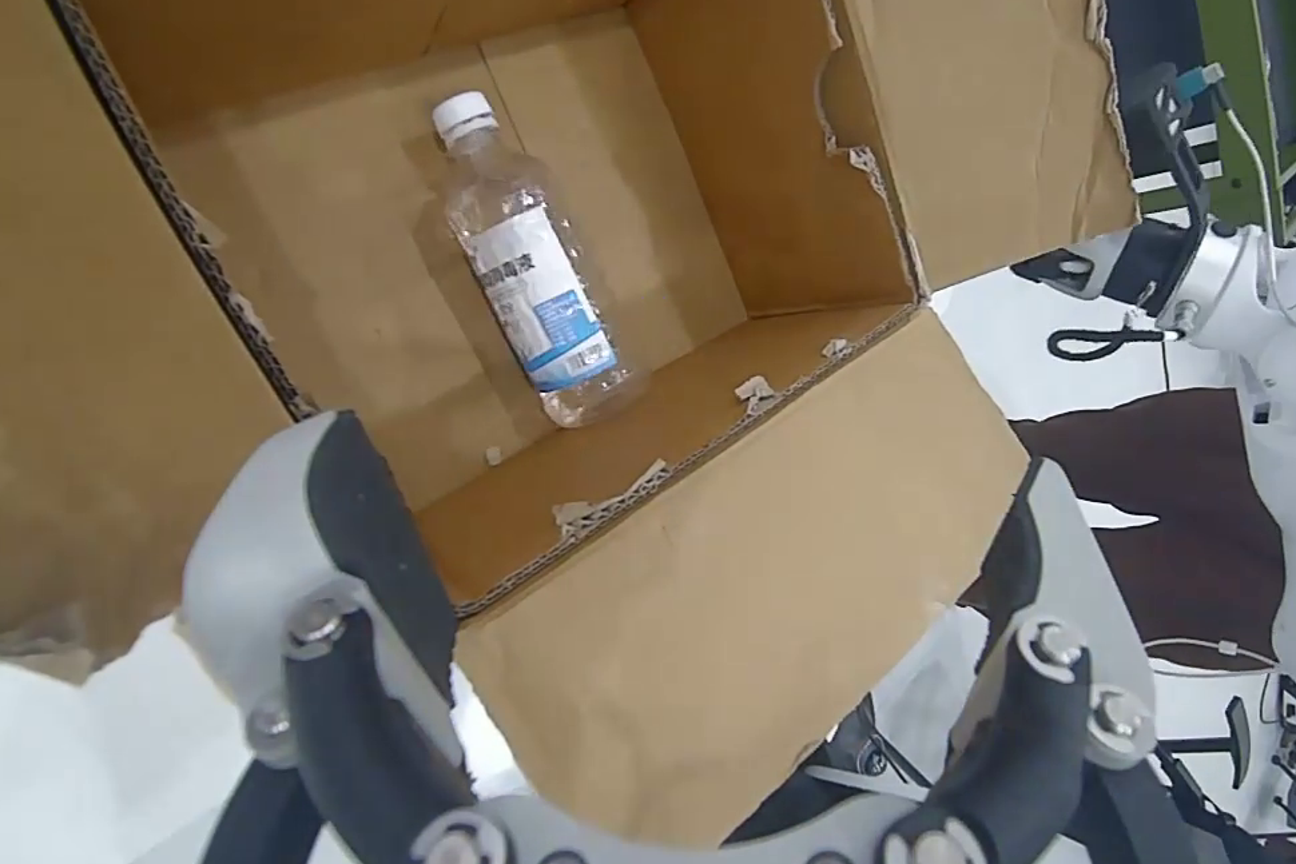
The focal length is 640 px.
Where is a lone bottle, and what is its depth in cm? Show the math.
Pixel: (525, 297)
Edges: (446, 98), (598, 413)
Size in pixels = √((598 − 446)² + (413 − 98)²) = 350 px
True size ≈ 18.4 cm
Depth = focal length × true size / size in pixels = 640 × 18.4 / 350 = 33.6 cm
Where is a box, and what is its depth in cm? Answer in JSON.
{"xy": [702, 56], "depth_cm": 38.3}
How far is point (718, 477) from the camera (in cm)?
26.8
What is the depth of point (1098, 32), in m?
0.310
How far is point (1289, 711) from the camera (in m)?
3.687
